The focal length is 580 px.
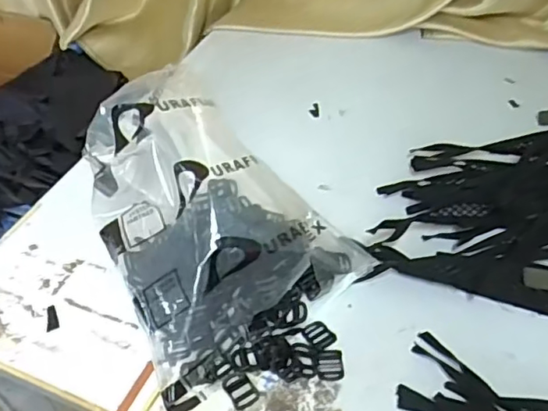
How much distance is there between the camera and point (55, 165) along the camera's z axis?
931 mm

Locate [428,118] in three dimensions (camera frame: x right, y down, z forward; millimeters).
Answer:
(227, -128, 858)

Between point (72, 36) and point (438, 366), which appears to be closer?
point (438, 366)

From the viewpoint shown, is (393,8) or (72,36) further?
(72,36)

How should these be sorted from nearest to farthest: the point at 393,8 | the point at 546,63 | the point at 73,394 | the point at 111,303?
the point at 73,394, the point at 111,303, the point at 546,63, the point at 393,8

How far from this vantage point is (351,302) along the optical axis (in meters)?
0.627

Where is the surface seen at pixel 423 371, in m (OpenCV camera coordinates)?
(0.147, 0.163, 0.573)

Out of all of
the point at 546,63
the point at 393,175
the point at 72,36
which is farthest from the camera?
the point at 72,36

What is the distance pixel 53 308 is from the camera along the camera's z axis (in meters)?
0.643

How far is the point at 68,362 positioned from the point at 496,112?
0.676 metres

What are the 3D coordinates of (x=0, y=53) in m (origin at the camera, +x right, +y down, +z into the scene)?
(-0.703, -0.390, 1.498)

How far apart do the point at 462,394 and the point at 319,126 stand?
437mm

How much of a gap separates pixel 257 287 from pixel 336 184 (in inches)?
8.42

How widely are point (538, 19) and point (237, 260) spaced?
28.31 inches

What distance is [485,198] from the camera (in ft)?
2.273

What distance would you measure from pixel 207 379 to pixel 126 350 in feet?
0.314

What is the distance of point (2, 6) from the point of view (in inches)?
56.60

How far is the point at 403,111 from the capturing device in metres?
0.881

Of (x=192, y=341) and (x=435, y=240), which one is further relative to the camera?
(x=435, y=240)

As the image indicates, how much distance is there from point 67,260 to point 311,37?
56.9 centimetres

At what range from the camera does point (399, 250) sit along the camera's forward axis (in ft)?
2.207

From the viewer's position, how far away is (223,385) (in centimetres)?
56.8

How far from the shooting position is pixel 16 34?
1.468m
